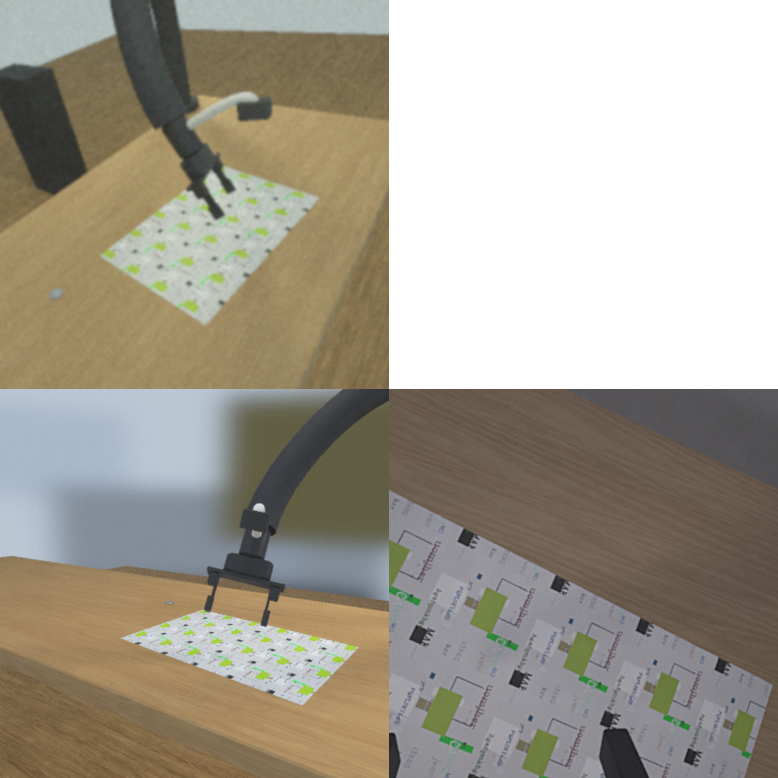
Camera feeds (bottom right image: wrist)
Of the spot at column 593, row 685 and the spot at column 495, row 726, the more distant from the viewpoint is the spot at column 593, row 685.
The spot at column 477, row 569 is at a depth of 16.7 centimeters.
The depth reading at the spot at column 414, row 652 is 14.9 centimeters.
